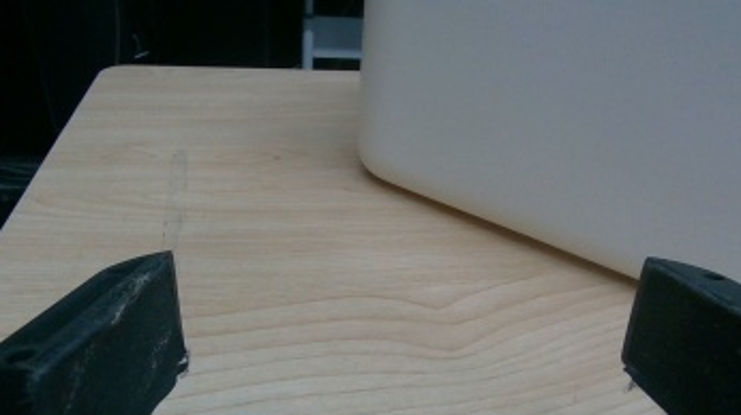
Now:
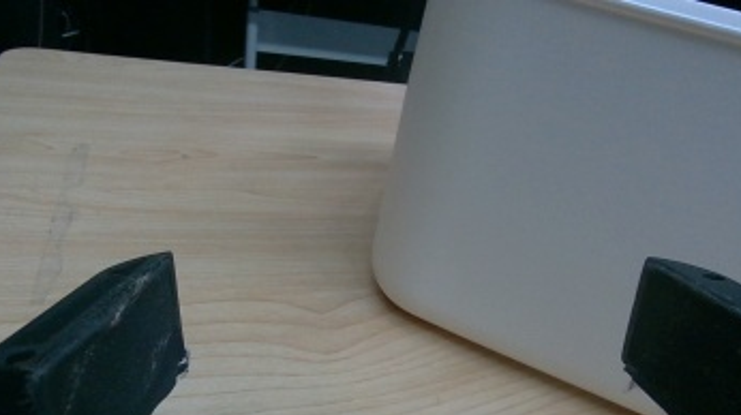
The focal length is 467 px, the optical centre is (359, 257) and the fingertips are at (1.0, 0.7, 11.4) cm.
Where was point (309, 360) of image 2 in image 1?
[433, 357]
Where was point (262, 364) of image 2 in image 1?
[386, 362]
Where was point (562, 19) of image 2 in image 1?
out of view
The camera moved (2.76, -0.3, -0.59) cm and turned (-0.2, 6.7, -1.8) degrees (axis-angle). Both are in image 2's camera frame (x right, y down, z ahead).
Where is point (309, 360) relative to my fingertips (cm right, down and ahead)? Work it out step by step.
Match in image 1: (433, 357)
Lens distortion: small
Without the rotation = (433, 357) rotated by (0.2, -6.7, 1.8) degrees = (375, 356)
Parallax in x = 375 - 309 = 66 px
Pixels from centre = 375 - 359 = 16 px
Depth = (focal length * move right - pixels from centre * move ahead) / parallax = (467 * 2.76 - 16 * (-0.59)) / 66 = (1288.92 - (-9.44)) / 66 = 1298.36 / 66 = 19.7 cm
Right of the camera = (x - centre x) * depth / focal length = (309 - 359) * 19.7 / 467 = -2.1 cm
Down from the camera = (y - centre y) * depth / focal length = (360 - 257) * 19.7 / 467 = 4.3 cm
Offset = (right, down, depth) - fingertips = (-2.1, 4.3, 19.7) - (1.0, 0.7, 11.4) = (-3.1, 3.6, 8.3) cm
Between the fingers? no
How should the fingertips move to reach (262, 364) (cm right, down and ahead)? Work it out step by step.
Match in image 1: (386, 362)
Lens distortion: small
Without the rotation = (386, 362) rotated by (0.2, -6.7, 1.8) degrees = (328, 360)
Parallax in x = 328 - 262 = 66 px
Pixels from centre = 328 - 359 = -31 px
Depth = (focal length * move right - pixels from centre * move ahead) / parallax = (467 * 2.76 - (-31) * (-0.59)) / 66 = (1288.92 - 18.29) / 66 = 1270.63 / 66 = 19.3 cm
Right of the camera = (x - centre x) * depth / focal length = (262 - 359) * 19.3 / 467 = -4.0 cm
Down from the camera = (y - centre y) * depth / focal length = (364 - 257) * 19.3 / 467 = 4.4 cm
Offset = (right, down, depth) - fingertips = (-4.0, 4.4, 19.3) - (1.0, 0.7, 11.4) = (-5.0, 3.7, 7.9) cm
Between the fingers? no
